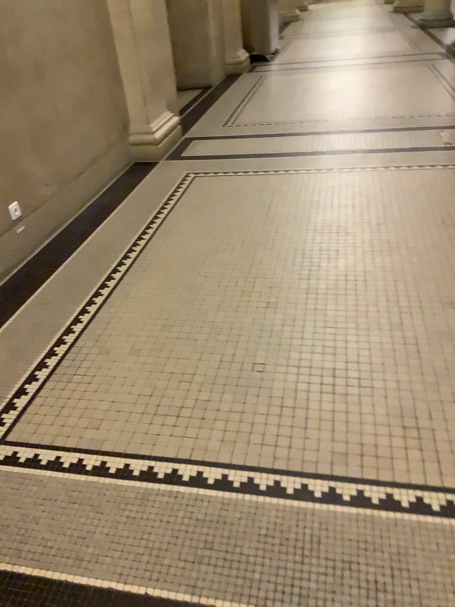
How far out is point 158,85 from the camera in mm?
4734

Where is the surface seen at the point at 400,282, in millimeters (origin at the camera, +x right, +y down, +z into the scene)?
(826, -70, 2379)

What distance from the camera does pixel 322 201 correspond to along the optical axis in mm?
3316

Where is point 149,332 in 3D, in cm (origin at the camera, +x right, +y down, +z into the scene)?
(-34, 15, 221)

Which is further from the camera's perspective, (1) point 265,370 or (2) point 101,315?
(2) point 101,315

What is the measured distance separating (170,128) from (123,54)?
982 mm

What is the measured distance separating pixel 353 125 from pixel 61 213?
292cm

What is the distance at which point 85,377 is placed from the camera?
6.53 feet

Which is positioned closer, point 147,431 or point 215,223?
point 147,431

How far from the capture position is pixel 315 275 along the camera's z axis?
2504 mm

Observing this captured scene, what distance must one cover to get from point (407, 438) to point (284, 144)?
337 centimetres

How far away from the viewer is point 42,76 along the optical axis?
2.96 m

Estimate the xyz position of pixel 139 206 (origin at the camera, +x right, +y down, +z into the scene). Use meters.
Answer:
(-0.61, -0.64, 3.54)

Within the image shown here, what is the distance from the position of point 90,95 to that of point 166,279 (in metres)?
1.77

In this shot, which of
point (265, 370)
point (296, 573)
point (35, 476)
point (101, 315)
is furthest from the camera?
point (101, 315)

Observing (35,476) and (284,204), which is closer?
(35,476)

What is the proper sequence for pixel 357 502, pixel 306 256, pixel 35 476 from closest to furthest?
pixel 357 502 → pixel 35 476 → pixel 306 256

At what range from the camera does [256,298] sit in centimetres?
237

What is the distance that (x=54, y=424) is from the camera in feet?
5.86

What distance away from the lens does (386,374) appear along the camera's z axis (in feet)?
6.09

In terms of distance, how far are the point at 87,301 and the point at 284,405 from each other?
120cm

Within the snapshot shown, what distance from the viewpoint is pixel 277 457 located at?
158 cm

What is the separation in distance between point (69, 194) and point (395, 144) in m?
2.67
